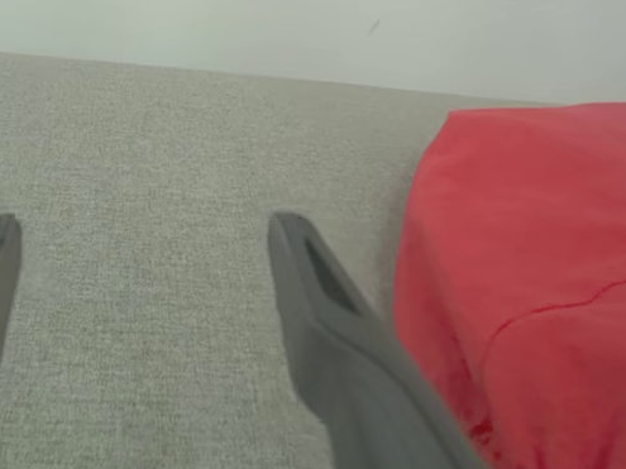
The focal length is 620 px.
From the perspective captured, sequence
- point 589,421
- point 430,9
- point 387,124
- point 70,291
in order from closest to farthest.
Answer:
point 589,421
point 70,291
point 387,124
point 430,9

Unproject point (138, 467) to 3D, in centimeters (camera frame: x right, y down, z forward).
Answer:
(-5.0, 6.9, 17.8)

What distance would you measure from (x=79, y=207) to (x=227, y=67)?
0.394m

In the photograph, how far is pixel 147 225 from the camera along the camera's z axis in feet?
0.844

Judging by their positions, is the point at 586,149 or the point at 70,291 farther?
the point at 586,149

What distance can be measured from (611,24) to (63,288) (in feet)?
2.143

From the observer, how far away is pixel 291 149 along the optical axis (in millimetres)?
344

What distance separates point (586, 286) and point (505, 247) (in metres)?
0.028

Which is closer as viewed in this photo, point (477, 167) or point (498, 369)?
point (498, 369)

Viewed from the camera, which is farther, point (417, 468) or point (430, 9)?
point (430, 9)

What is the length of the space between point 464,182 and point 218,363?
5.49 inches

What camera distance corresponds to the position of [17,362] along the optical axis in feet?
0.622

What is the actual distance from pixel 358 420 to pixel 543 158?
244mm

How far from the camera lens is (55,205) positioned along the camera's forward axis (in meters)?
0.253

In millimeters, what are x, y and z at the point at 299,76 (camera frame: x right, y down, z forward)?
(-13, -161, 644)

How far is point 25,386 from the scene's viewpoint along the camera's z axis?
0.185 meters

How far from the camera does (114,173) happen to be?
0.283 metres

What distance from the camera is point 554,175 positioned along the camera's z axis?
0.288m

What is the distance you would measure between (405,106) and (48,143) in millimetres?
238

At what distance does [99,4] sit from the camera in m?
0.548

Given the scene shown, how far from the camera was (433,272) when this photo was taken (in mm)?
233

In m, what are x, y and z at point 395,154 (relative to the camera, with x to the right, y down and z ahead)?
(0.044, -0.044, 0.364)

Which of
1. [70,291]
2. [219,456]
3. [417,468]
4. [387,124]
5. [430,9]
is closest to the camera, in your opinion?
[417,468]
